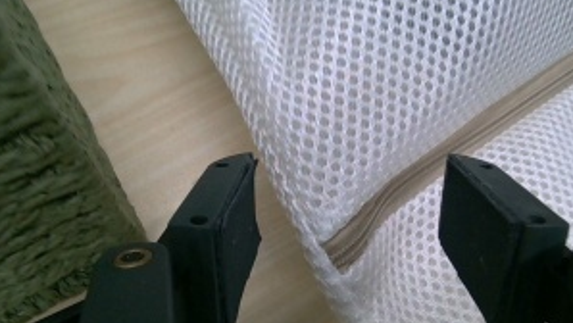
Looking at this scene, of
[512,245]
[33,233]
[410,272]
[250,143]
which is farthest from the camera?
[250,143]

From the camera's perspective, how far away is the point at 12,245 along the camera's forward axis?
107 millimetres

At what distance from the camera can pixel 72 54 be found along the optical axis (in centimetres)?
19.5

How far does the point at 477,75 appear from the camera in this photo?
163 mm

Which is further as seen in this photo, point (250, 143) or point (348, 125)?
point (250, 143)

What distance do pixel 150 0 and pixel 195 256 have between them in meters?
0.17

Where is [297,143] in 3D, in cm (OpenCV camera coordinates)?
(0.4, -0.6, 13.1)

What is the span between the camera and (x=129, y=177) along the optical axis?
0.17m

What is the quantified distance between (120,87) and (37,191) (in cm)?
10.3

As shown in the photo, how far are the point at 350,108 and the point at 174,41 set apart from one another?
10.0cm

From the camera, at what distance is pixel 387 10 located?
0.475ft

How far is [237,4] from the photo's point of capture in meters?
0.14

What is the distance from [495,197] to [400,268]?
0.06 metres

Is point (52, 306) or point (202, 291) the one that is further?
point (52, 306)

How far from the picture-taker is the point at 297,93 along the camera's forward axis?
0.448 feet

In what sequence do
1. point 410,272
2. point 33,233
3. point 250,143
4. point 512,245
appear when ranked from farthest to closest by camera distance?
point 250,143, point 410,272, point 33,233, point 512,245

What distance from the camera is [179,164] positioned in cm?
17.3

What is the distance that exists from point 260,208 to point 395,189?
0.05 metres

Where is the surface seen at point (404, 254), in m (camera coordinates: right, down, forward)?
(0.041, 0.032, 0.141)

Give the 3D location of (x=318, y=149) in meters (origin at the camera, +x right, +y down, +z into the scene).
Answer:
(0.010, -0.004, 0.133)

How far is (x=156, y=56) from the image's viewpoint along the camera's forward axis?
19.7 centimetres

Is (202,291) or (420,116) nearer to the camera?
(202,291)

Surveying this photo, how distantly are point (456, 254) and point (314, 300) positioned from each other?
2.81 inches
